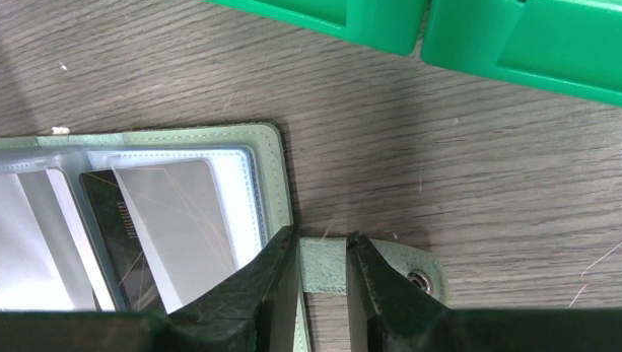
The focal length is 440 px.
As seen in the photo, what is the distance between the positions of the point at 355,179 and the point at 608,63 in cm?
7.9

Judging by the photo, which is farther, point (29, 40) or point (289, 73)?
point (29, 40)

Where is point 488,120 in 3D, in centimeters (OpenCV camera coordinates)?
(5.1, -1.6, 12.5)

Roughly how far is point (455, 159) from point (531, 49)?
0.054 meters

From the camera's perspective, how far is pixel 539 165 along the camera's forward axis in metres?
0.124

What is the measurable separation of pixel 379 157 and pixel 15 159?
0.131 meters

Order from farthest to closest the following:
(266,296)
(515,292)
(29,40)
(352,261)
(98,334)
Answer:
(29,40) > (515,292) > (352,261) > (266,296) > (98,334)

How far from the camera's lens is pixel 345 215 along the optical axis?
5.82 inches

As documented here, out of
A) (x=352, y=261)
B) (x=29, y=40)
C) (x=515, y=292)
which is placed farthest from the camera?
(x=29, y=40)

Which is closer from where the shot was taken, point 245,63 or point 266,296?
point 266,296

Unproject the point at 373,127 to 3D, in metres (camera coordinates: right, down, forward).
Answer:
(0.020, -0.015, 0.135)

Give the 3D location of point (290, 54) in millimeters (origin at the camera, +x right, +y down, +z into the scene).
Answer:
(-6, -37, 135)

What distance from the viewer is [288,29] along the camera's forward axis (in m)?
0.133

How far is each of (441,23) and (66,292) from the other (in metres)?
0.171

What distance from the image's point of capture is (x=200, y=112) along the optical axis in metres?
0.151

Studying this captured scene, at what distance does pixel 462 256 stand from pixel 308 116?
0.221 feet

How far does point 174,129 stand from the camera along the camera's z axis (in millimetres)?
153

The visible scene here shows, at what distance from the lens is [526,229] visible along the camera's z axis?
0.132 meters

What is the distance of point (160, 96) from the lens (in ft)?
0.502

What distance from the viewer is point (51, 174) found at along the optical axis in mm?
157

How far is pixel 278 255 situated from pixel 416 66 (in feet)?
0.216

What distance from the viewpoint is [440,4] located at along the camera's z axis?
0.077 meters

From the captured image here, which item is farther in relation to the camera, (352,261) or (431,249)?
(431,249)
